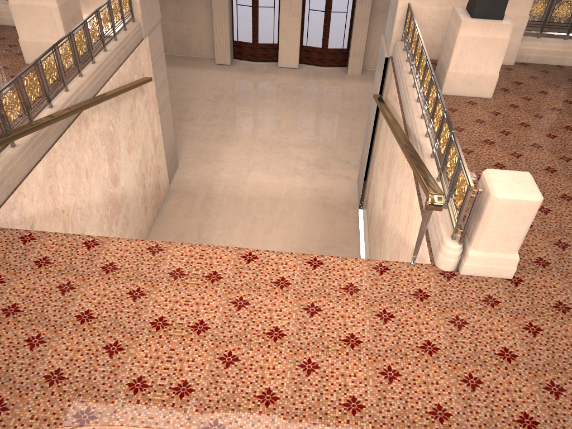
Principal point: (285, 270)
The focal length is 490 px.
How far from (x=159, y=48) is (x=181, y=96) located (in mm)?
4538

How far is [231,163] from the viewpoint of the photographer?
10.9m

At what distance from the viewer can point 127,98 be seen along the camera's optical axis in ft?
24.5

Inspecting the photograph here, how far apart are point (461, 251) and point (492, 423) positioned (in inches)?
58.6

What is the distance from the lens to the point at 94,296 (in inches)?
152

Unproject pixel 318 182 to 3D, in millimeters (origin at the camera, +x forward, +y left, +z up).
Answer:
(10520, -687, 1894)

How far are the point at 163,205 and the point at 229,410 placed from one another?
7168mm

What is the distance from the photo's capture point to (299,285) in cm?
404

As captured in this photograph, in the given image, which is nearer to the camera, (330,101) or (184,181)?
(184,181)

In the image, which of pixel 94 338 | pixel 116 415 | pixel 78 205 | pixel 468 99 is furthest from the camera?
pixel 468 99

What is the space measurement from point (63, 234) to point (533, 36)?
1485 cm

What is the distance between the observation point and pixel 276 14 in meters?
14.3

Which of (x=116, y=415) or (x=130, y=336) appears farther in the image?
(x=130, y=336)

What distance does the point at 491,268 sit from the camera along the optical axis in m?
4.14

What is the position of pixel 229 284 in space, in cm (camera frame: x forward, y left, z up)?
(401, 46, -11)

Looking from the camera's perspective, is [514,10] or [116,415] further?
[514,10]

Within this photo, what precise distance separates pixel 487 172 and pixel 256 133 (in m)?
8.78

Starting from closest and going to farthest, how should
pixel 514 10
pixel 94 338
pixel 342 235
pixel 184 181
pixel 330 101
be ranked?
pixel 94 338, pixel 514 10, pixel 342 235, pixel 184 181, pixel 330 101

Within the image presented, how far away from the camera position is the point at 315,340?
11.9 feet

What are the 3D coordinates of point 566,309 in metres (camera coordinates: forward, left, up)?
(3.96, -2.25, -0.31)

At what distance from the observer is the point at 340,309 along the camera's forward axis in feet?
12.7

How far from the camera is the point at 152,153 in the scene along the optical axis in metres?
8.87

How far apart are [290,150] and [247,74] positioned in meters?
4.51
